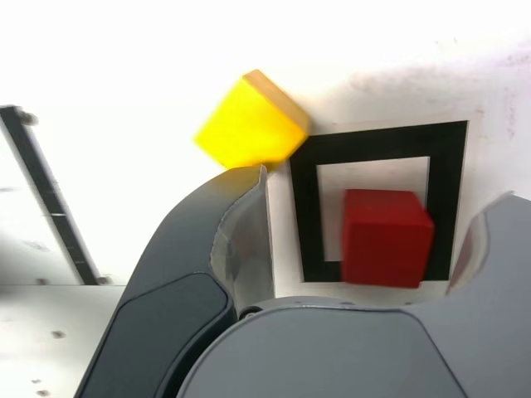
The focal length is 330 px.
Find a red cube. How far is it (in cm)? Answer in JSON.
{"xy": [387, 227], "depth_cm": 16.0}
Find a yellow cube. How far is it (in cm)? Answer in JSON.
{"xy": [257, 126], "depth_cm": 14.8}
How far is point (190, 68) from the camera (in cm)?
18.0
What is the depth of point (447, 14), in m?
0.149
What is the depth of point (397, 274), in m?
0.170
